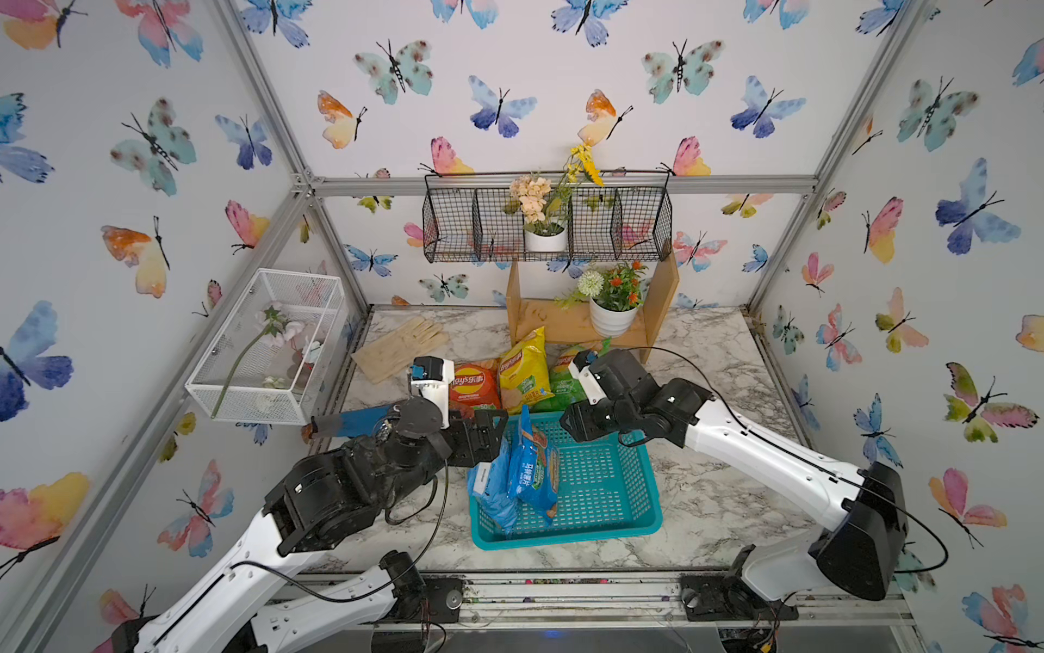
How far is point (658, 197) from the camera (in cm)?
95.8
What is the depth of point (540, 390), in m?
0.900
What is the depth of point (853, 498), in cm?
42.3
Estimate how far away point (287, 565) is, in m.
0.375
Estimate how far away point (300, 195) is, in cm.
91.4
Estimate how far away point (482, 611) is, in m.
0.743
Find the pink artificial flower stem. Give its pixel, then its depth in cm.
(277, 328), 76.1 cm
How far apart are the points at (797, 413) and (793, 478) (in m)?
0.720
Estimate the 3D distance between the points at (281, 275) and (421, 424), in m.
0.540
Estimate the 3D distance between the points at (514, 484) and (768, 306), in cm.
94.7
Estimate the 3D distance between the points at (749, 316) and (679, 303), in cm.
22.2
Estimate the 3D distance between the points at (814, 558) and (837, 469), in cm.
12.6
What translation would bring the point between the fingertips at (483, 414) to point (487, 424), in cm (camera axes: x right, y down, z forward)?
1.9, -0.3, -9.5
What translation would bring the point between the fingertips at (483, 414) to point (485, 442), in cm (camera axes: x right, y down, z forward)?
1.6, 2.0, -9.4
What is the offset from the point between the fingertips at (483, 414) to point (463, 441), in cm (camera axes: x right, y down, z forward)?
-1.0, 1.6, -10.7
